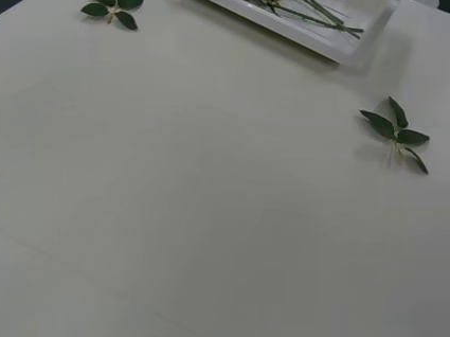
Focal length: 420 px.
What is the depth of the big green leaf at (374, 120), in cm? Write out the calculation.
Actual span ≈ 5.8 cm
Opposite edges: (360, 111), (394, 134)
Apparent span = √((394 - 360)² + (134 - 111)²) = 41 px
Distance = focal length × actual span / apparent span = 420 × 5.8 / 41 = 59.4 cm
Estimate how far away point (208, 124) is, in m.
0.549
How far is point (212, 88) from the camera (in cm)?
59.8
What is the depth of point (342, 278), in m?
0.440
